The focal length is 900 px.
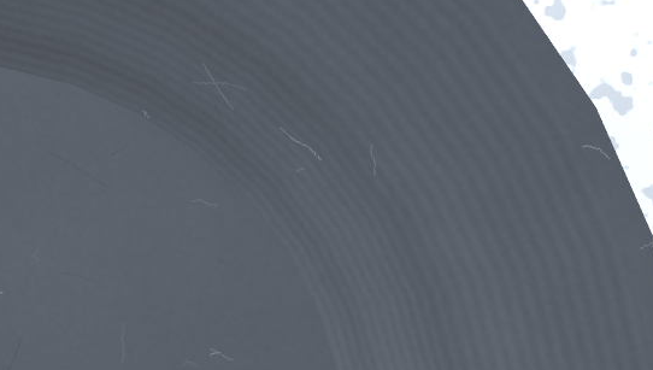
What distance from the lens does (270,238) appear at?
11.0 cm

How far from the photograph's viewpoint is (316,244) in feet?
0.357

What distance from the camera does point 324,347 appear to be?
4.45 inches

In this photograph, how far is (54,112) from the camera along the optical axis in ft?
0.353

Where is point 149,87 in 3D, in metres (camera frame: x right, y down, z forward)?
(-0.021, -0.011, 0.105)

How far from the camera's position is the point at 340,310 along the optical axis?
0.363 ft

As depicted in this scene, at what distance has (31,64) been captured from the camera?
10.6 cm

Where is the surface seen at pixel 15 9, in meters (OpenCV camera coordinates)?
(-0.036, -0.020, 0.102)

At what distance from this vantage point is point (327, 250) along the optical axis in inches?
4.27

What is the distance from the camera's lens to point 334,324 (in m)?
0.112
